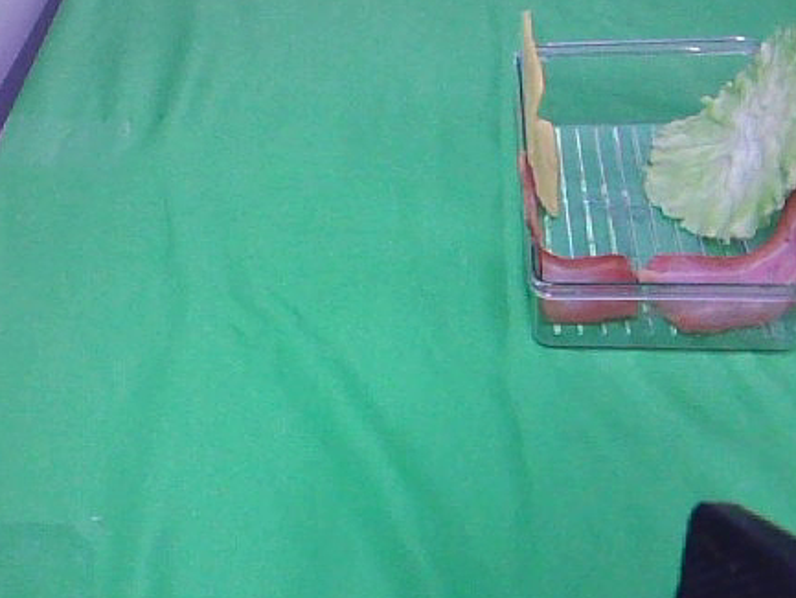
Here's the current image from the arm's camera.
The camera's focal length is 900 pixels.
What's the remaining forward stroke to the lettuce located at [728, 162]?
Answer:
about 374 millimetres
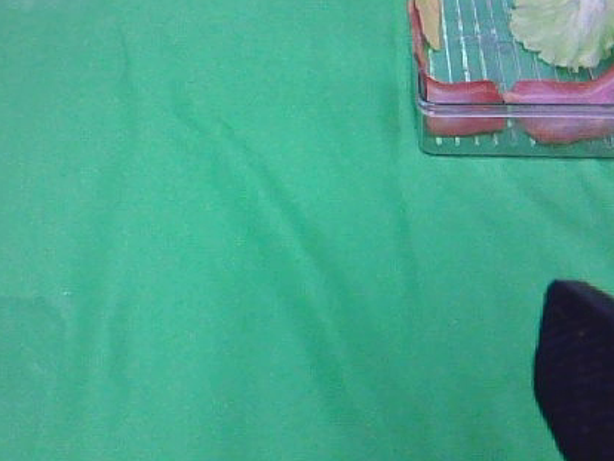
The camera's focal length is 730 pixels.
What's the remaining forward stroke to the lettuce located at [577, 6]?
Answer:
about 374 millimetres
